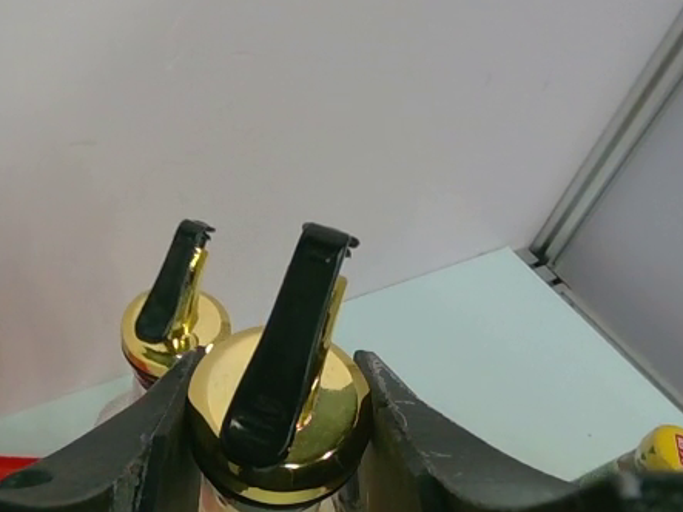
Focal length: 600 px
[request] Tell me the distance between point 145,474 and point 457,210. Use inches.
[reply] 20.9 in.
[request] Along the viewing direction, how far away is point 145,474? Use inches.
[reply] 3.2 in.
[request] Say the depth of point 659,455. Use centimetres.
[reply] 29.7 cm.
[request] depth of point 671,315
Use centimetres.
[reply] 66.5 cm.
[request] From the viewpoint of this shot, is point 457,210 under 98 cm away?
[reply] Yes.
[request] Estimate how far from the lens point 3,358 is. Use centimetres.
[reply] 37.6 cm.
